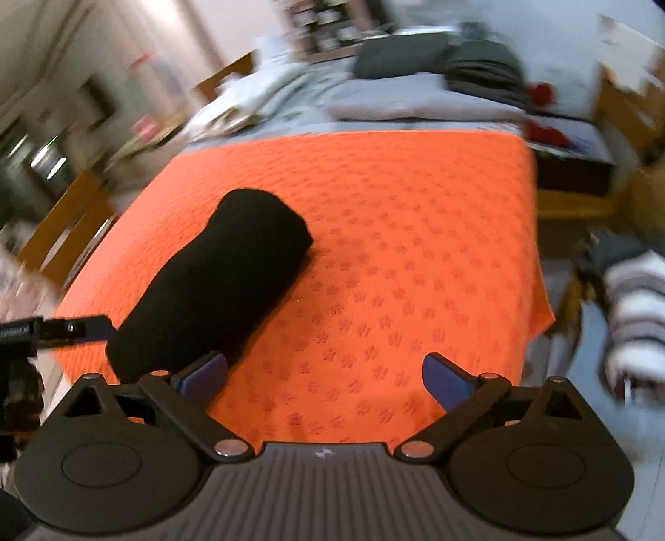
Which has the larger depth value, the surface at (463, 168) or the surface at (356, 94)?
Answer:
The surface at (356, 94).
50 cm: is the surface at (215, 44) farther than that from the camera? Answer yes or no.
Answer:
Yes.
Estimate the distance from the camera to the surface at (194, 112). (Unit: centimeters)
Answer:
280.0 cm.
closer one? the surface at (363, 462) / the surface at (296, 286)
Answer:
The surface at (363, 462).
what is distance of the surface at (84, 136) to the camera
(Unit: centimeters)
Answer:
341.7 cm.
